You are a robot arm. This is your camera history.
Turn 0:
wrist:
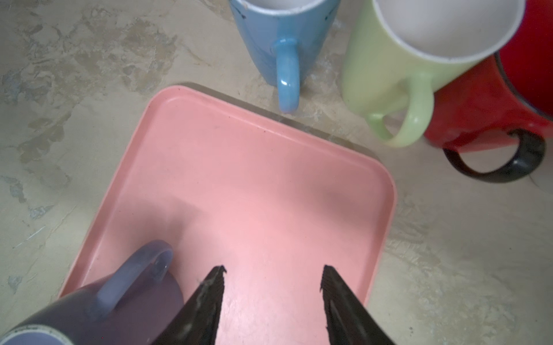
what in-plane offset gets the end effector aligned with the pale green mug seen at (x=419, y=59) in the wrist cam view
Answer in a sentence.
In the wrist camera view, aligning the jaws with the pale green mug seen at (x=419, y=59) takes a move of 8 centimeters to the right and 9 centimeters up.
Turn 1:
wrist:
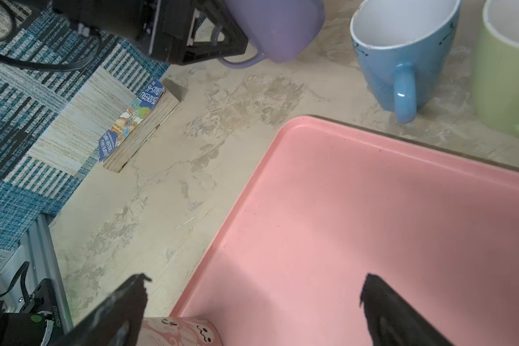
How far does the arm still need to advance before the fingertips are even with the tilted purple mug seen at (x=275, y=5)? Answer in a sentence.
To be level with the tilted purple mug seen at (x=275, y=5), the gripper must still advance 18 centimeters.
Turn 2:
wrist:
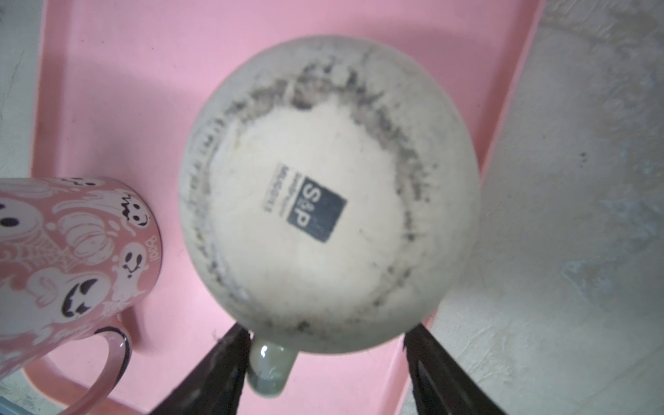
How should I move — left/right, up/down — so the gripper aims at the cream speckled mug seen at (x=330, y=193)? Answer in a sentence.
Depth aside, aligning with the cream speckled mug seen at (x=330, y=193) needs a move of 0 centimeters to the right and 7 centimeters up.
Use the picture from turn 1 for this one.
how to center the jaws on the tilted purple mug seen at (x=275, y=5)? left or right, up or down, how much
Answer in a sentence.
Centering the claw on the tilted purple mug seen at (x=275, y=5) means moving it 2 centimeters to the right and 10 centimeters up.
